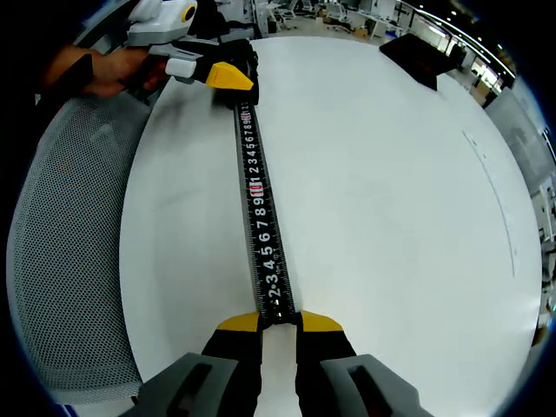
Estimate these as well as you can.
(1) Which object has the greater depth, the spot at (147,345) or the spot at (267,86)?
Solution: The spot at (267,86)
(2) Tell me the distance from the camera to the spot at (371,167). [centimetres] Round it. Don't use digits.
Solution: Sixteen centimetres
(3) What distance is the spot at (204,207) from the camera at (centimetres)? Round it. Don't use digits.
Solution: Sixteen centimetres
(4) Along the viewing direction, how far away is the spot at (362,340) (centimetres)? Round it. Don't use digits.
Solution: Eleven centimetres
